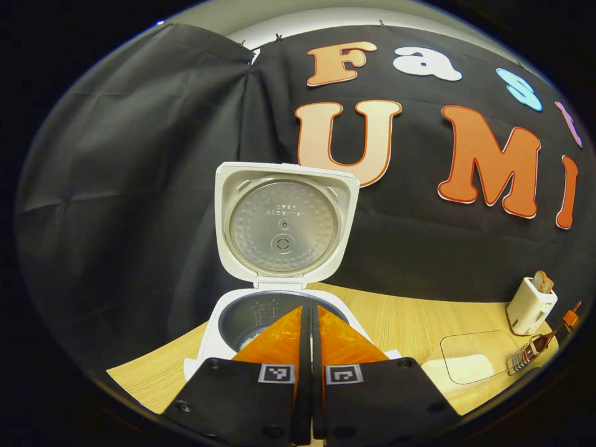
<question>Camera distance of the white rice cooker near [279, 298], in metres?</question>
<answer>0.378 m</answer>
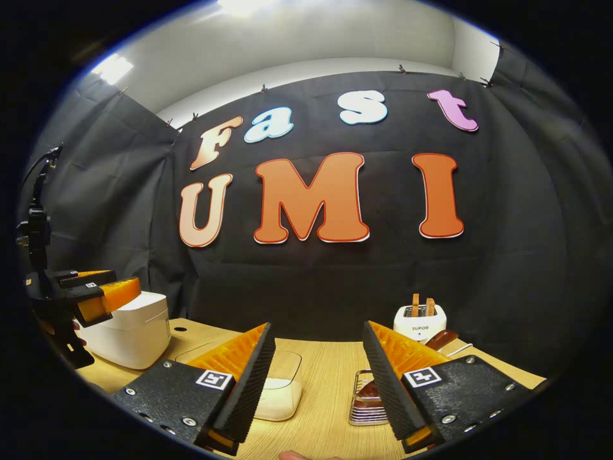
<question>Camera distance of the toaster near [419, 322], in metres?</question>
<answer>0.344 m</answer>
